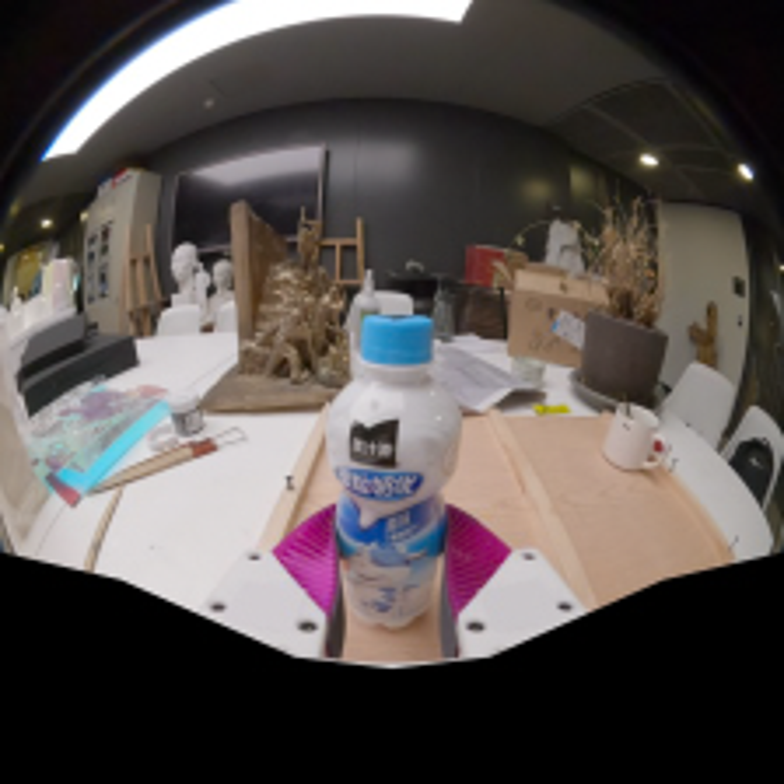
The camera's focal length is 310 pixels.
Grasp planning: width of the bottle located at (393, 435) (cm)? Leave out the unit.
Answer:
4.3
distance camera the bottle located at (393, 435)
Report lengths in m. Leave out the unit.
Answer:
0.098
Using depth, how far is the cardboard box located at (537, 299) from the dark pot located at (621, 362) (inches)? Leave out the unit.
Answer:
15.1
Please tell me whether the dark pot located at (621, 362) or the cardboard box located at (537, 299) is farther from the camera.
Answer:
cardboard box
